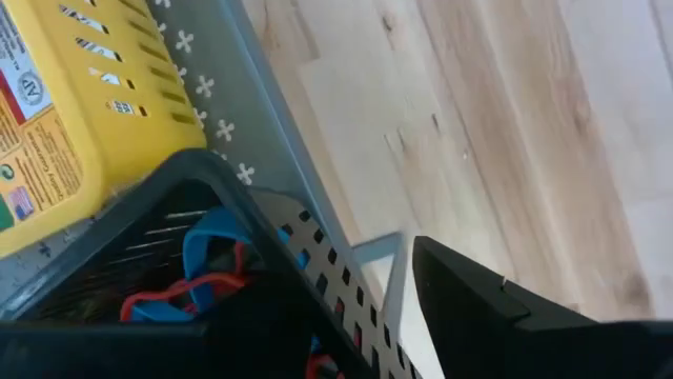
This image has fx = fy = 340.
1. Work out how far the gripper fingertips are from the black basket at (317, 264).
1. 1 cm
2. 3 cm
2.
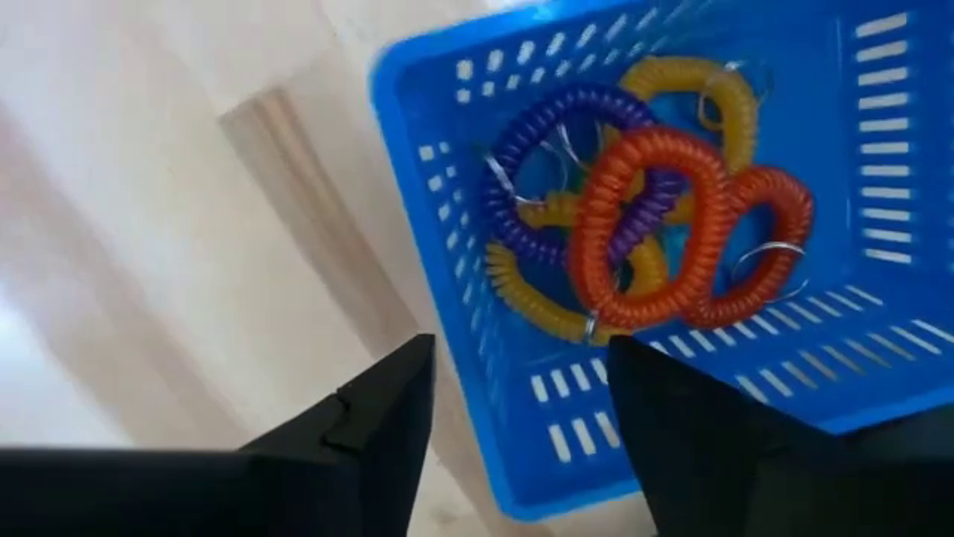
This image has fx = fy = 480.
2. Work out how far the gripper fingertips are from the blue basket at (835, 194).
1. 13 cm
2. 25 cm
1.
